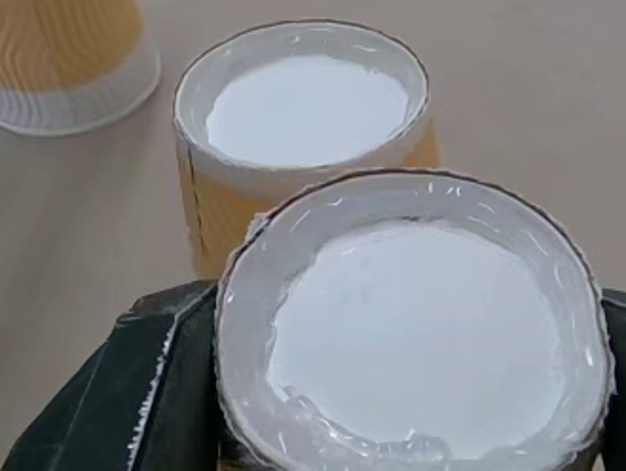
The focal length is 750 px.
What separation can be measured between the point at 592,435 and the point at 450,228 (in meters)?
0.034

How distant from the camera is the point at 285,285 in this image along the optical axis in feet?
0.314

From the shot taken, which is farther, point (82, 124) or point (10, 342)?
point (82, 124)

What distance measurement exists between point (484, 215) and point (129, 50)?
21.4cm

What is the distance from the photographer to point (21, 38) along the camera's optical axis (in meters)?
0.261

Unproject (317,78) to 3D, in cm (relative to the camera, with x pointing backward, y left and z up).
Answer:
(-15.7, -0.1, 3.2)

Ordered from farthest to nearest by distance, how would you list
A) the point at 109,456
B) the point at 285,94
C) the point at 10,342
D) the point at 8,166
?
the point at 8,166, the point at 10,342, the point at 285,94, the point at 109,456

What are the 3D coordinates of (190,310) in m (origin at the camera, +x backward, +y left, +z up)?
(-0.088, 0.014, -0.009)

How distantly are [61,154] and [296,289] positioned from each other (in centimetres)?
21.5

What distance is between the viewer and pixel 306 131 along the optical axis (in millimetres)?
145

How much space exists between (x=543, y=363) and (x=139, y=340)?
0.150 ft

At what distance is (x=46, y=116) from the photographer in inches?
11.12

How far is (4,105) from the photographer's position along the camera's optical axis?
0.932ft

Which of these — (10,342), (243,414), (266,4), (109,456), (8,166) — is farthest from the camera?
(266,4)

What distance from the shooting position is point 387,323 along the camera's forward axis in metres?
0.092

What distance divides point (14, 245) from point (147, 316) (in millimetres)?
189

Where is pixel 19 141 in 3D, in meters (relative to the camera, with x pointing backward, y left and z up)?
(-0.294, 0.112, 0.036)

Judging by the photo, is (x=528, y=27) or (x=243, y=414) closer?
(x=243, y=414)

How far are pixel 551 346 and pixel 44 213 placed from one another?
216 mm

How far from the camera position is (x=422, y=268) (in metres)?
0.098

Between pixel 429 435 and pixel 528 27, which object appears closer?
pixel 429 435

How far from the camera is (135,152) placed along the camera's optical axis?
0.932ft

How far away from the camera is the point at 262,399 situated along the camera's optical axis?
0.084 meters
